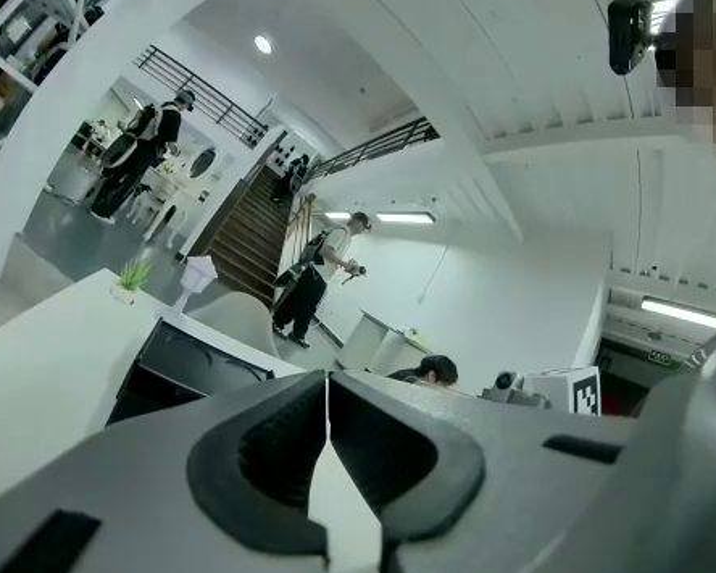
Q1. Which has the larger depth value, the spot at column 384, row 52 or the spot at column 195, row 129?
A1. the spot at column 195, row 129

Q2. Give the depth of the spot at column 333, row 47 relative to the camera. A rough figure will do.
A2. approx. 3.8 m

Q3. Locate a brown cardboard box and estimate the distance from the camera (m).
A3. no brown cardboard box visible

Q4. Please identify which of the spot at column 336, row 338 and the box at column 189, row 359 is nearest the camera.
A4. the box at column 189, row 359

